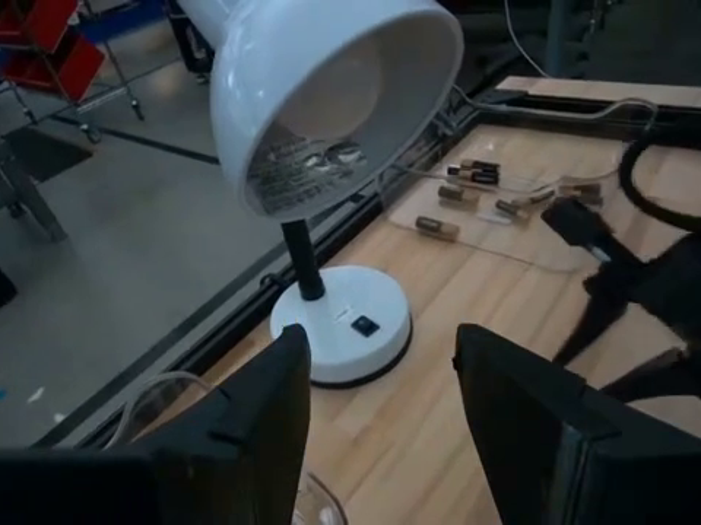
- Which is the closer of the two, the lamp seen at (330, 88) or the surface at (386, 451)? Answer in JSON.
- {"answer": "lamp seen at (330, 88)"}
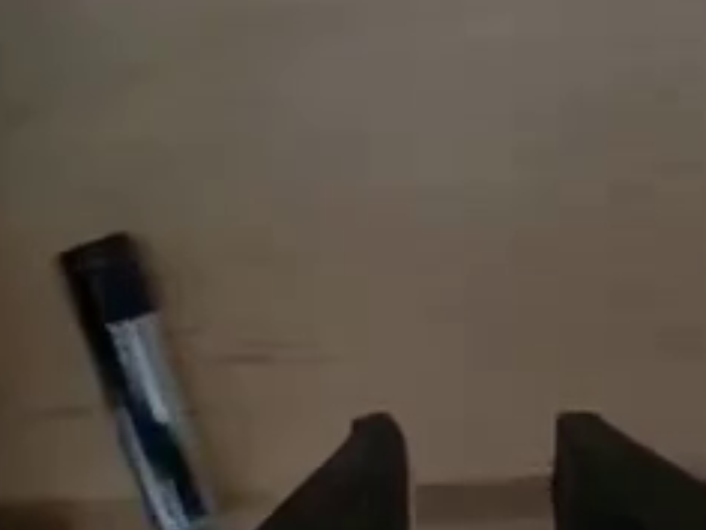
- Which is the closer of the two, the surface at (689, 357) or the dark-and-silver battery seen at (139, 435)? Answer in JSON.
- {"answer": "surface at (689, 357)"}
